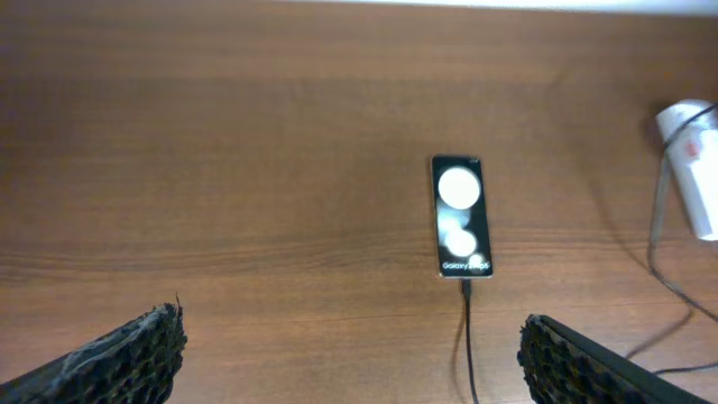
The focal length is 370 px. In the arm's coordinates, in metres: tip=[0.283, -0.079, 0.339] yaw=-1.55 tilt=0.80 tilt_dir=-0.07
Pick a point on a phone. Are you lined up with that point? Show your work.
Phone: pixel (457, 177)
Where the gripper would land if it went straight down: (328, 331)
Error right in the picture ≈ 0.167 m
Error up in the picture ≈ 0.199 m
Picture right, in the arm's axes = (cos(yaw), sin(yaw)) = (cos(-1.55), sin(-1.55)) = (0.021, -1.000)
Picture up, in the arm's axes = (-sin(yaw), cos(yaw)) = (1.000, 0.021)
Move = error right * picture right + error up * picture up = 0.167 * (0.021, -1.000) + 0.199 * (1.000, 0.021) = (0.203, -0.163) m
Target = tip + move = (0.283, -0.079) + (0.203, -0.163) = (0.486, -0.242) m
Distance to move = sqrt(0.203^2 + (-0.163)^2) = 0.260 m
Lined up (within 0.02 m)? 0.260 >= 0.02, so no
